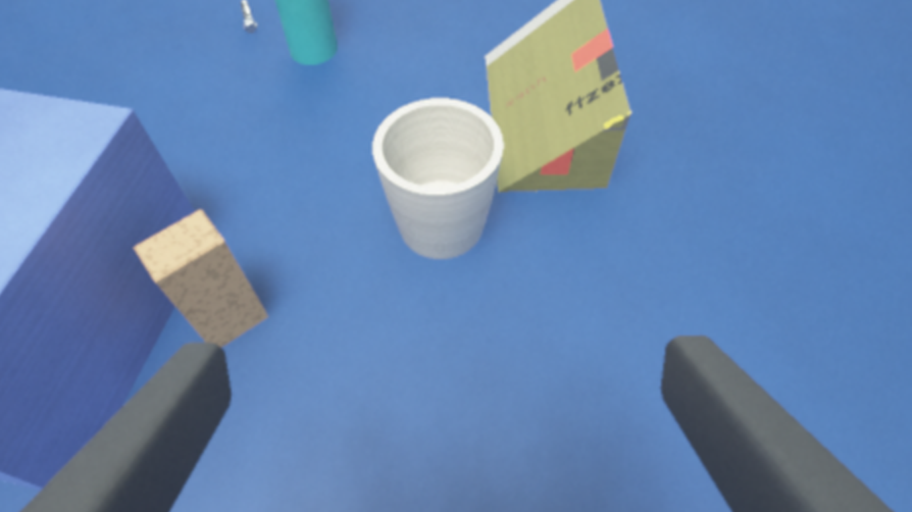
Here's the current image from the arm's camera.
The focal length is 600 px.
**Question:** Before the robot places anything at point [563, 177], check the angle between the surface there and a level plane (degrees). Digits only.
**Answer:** 90

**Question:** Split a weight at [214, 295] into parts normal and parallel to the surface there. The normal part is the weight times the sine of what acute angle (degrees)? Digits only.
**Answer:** 0

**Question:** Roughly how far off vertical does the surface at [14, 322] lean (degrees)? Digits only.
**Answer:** 0

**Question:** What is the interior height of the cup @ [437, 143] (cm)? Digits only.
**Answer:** 3.9

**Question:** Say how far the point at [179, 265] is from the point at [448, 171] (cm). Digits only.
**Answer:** 11.3

